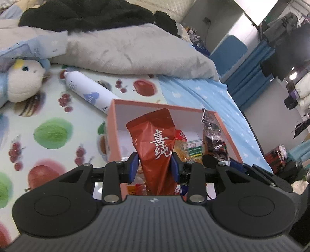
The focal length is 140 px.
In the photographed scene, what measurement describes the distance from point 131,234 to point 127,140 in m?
0.345

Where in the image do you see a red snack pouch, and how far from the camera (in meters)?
[152,139], 0.154 meters

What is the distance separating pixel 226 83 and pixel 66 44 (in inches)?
98.55

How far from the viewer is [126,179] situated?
10.1 centimetres

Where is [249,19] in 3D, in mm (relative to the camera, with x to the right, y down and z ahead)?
(1241, -1326, 1221)

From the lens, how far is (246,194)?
0.184 feet

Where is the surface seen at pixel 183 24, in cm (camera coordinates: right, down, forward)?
(39.5, -133.7, 164.9)

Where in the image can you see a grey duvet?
(135, 52)

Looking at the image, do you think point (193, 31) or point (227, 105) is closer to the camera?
point (227, 105)

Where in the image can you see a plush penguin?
[21, 81]

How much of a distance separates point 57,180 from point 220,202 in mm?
88

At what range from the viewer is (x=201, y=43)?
172.4cm

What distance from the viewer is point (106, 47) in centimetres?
47.7

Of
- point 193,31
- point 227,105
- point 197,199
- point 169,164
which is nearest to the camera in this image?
point 197,199

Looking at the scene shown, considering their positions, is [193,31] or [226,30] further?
[193,31]

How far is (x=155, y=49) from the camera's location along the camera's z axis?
0.580 metres

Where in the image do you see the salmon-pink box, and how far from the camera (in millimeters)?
(112,124), 263 millimeters

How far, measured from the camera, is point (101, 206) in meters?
0.056

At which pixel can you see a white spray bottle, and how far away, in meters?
(87, 93), 0.358 meters

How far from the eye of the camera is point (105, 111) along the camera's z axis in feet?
1.216

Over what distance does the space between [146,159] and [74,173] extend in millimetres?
79

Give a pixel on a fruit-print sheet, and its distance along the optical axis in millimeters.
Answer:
[52, 133], 288 millimeters

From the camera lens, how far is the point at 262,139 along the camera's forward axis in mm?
1837
